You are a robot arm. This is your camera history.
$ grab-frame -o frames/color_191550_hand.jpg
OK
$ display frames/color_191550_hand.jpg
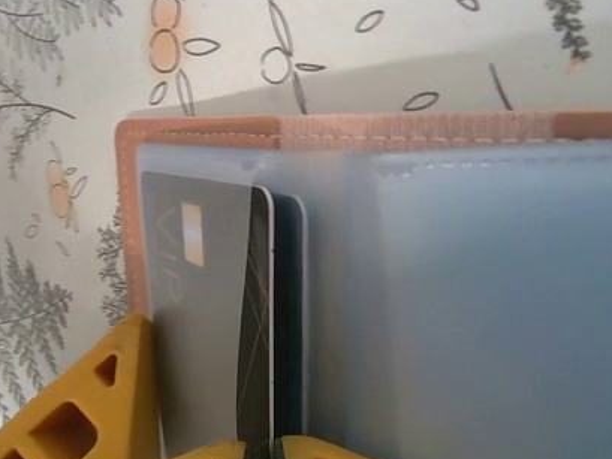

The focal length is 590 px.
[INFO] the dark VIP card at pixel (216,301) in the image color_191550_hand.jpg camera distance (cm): 11.1
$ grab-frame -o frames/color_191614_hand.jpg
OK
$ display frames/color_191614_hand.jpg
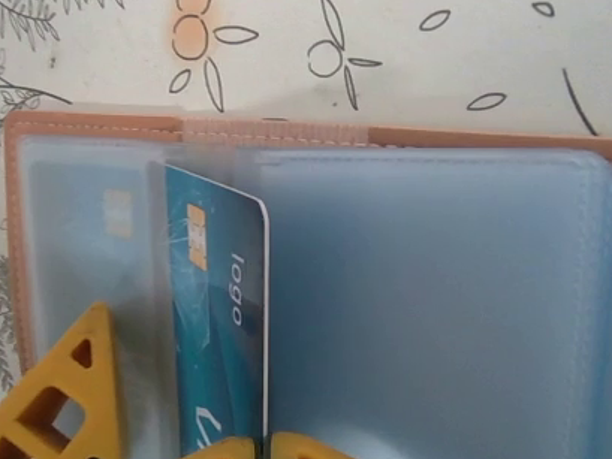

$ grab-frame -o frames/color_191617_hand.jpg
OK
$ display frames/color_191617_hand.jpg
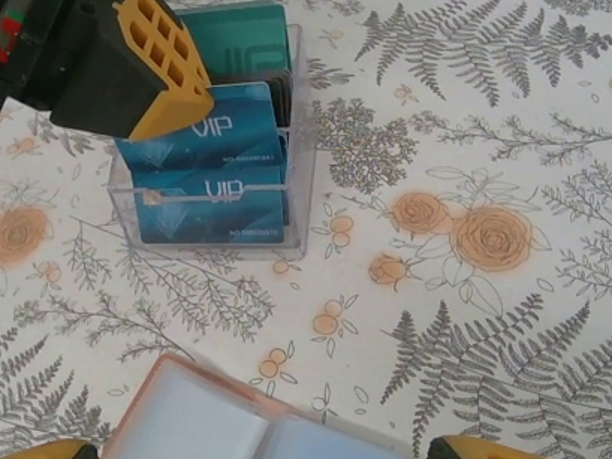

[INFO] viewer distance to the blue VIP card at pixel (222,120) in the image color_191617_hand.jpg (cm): 29.5
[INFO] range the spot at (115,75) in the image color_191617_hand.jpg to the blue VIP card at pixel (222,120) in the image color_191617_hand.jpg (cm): 6.9
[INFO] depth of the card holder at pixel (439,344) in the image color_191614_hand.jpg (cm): 9.7
